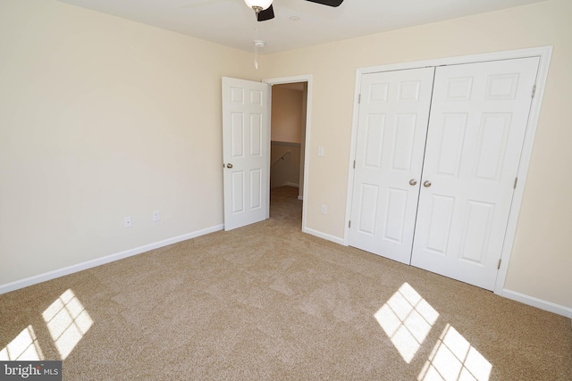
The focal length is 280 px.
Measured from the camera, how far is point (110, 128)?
2.77 meters

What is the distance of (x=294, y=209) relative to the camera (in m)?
5.09

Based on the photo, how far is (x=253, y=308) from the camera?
2271 mm

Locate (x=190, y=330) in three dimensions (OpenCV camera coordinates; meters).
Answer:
(-0.67, 0.99, 2.01)

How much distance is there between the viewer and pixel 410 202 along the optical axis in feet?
9.76

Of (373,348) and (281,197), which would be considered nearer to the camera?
(373,348)

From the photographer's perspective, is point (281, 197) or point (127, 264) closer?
point (127, 264)

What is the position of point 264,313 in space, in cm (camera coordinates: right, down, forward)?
(-16, 96, 221)

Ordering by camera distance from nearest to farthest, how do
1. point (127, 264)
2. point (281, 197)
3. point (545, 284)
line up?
point (545, 284) < point (127, 264) < point (281, 197)

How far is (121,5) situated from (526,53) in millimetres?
3321

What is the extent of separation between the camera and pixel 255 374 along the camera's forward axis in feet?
5.47

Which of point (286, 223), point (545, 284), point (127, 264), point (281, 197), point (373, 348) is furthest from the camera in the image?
point (281, 197)

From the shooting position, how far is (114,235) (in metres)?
2.97

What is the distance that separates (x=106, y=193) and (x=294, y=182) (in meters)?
4.71

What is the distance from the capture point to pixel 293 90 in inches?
310

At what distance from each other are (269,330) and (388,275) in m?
1.42

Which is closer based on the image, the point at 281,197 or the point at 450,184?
the point at 450,184

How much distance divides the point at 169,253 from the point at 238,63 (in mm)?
2564

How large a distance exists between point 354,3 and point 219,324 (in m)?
2.66

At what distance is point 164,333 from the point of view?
197 centimetres

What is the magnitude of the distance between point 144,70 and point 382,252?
3243mm

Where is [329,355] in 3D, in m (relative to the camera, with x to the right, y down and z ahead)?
(0.28, 1.06, 1.82)

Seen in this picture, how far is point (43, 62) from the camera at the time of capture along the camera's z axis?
2.33 metres
